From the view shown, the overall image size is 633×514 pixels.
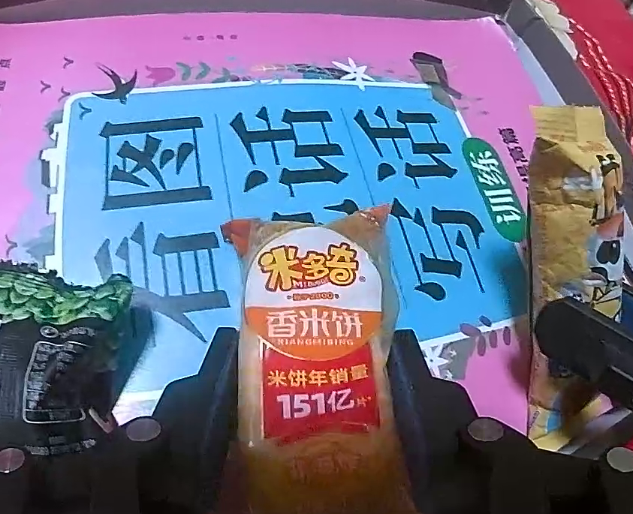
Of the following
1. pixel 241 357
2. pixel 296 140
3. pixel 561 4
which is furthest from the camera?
pixel 561 4

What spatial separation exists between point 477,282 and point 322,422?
91 mm

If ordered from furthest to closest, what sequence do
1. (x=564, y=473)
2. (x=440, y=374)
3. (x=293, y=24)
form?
(x=293, y=24), (x=440, y=374), (x=564, y=473)

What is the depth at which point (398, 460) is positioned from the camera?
9.6cm

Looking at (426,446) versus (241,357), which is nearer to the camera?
(426,446)

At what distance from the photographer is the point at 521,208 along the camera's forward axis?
0.184 m

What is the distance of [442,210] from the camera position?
173 millimetres

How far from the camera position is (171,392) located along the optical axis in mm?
94

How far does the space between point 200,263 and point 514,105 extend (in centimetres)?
17.2

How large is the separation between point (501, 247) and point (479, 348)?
0.145ft

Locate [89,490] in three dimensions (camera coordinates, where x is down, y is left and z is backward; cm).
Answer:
(4.2, 4.0, -6.8)

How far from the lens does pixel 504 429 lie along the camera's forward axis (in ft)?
0.256

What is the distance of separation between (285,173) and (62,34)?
11.9 centimetres

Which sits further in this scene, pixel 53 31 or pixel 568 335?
pixel 53 31

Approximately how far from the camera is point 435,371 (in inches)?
5.67

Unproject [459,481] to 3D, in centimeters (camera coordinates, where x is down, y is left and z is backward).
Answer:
(4.0, -2.5, -7.3)

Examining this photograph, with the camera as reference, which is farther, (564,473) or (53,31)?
(53,31)

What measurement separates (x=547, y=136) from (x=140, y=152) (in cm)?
13.2

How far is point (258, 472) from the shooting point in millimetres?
92

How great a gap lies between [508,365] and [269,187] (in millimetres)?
105

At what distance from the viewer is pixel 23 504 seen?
57mm

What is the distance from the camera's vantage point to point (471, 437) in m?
0.077

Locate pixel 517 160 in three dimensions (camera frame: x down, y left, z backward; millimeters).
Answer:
(-43, -93, -196)
